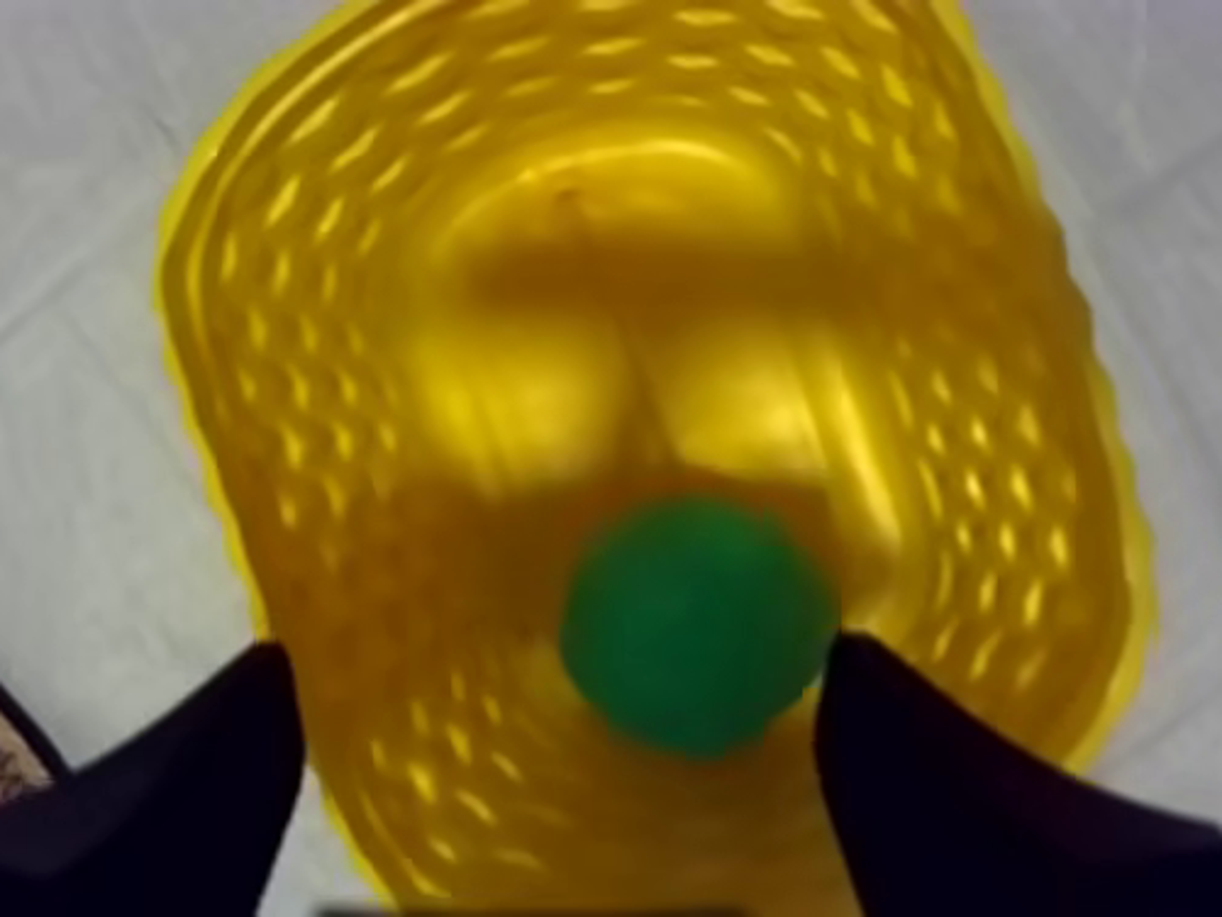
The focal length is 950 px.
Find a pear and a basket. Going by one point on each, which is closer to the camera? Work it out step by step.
Pear: pixel (693, 623), depth ≈ 21.8 cm
Basket: pixel (359, 318), depth ≈ 26.1 cm
Compare the depths: 21.8 < 26.1
Closer: pear
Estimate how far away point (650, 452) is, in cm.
27.9
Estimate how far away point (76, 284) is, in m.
0.296
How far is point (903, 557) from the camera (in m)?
0.269
